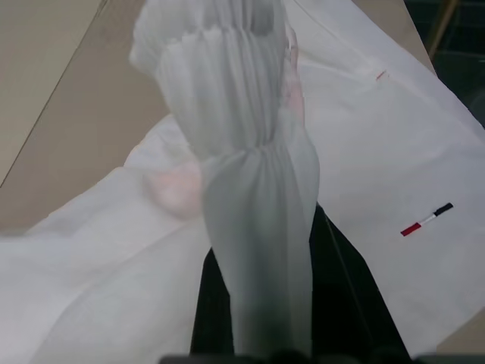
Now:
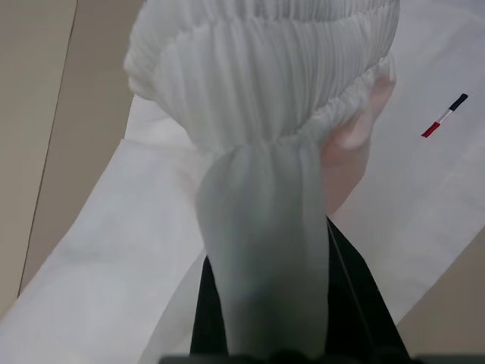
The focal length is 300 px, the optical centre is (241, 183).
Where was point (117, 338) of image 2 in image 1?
[74, 294]
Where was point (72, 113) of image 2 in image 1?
[79, 79]
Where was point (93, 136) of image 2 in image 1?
[95, 105]
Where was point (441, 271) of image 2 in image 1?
hidden
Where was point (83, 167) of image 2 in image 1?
[78, 131]
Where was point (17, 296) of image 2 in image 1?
out of view
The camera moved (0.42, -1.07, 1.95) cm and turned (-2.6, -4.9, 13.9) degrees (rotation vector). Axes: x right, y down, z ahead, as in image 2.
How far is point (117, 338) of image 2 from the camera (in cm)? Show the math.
In image 1: (74, 294)
Lens distortion: small
Corrected for the turn = (74, 294) rotated by (2.6, 4.9, -13.9) degrees = (136, 307)
Disparity in y = 307 − 338 = -31 px
Pixels from centre = 307 − 183 = 124 px
Depth = (focal length × move down − pixels from centre × move ahead) ÷ disparity = (300 × (-1.07) − 124 × 1.95) ÷ (-31) = (-321 − 241.8) ÷ (-31) = -562.8 ÷ (-31) = 18.2 cm
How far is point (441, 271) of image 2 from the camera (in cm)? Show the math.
In image 1: hidden, so can't triangulate
Depth ≈ 14.2 cm
